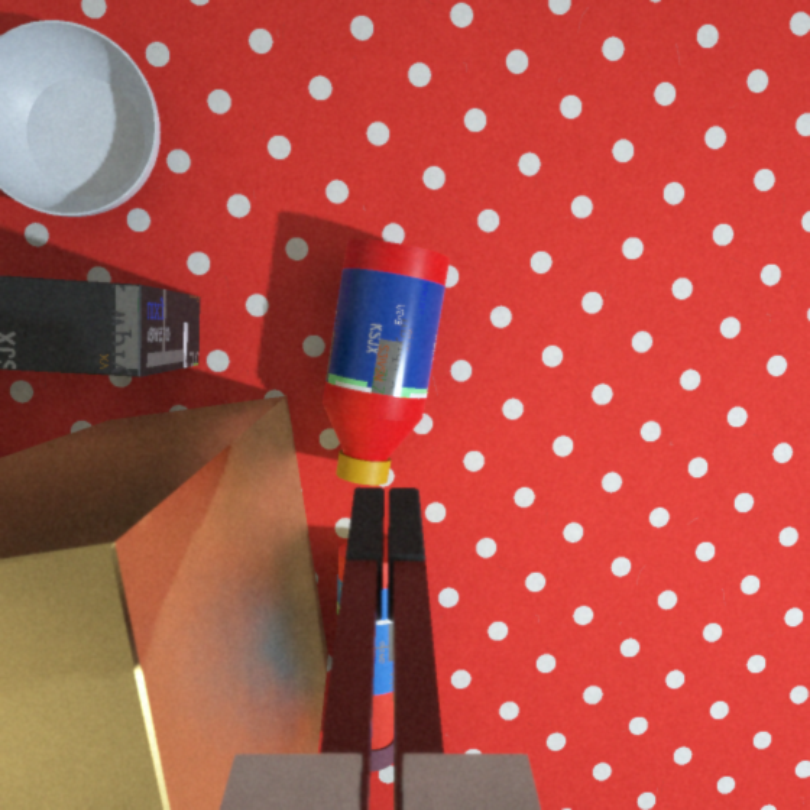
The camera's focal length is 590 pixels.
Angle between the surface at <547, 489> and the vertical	90 degrees
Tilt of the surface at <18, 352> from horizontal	0 degrees
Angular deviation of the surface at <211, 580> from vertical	0 degrees
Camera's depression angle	82 degrees
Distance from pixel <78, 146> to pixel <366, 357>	201 mm
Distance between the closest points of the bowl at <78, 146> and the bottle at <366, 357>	108 mm
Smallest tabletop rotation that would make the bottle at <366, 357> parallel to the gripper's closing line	82 degrees
